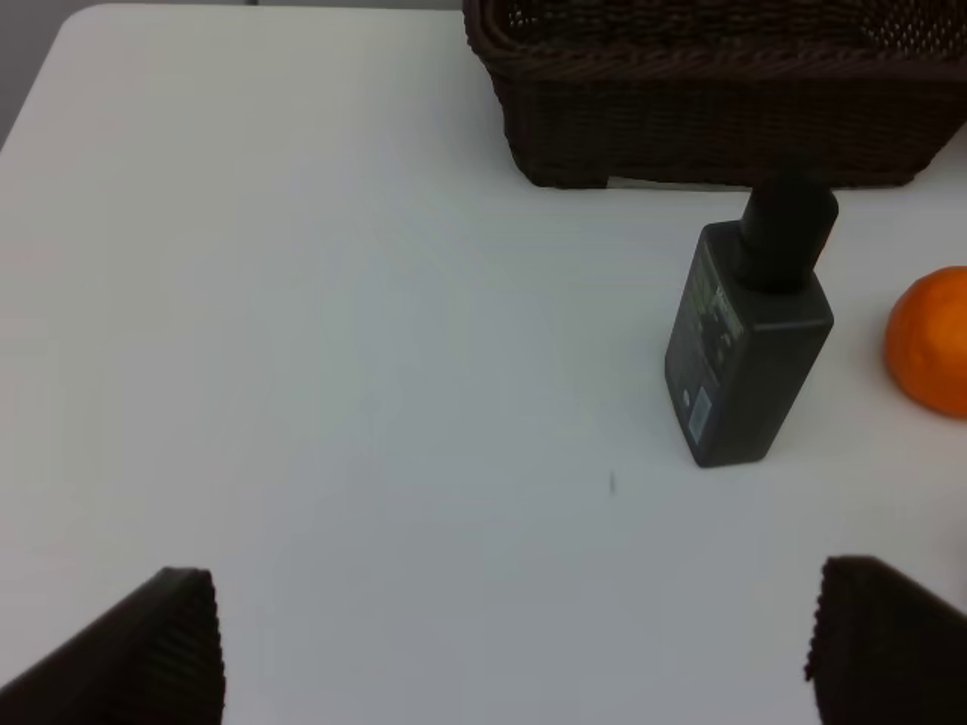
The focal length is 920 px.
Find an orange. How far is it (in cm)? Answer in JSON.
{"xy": [934, 339], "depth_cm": 43.5}
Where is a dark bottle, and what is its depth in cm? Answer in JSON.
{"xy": [748, 354], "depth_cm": 36.4}
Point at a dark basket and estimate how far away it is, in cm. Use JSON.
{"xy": [712, 104], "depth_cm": 48.2}
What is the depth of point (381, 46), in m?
0.66
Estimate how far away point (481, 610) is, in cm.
38.7
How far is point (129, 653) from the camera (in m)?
0.09
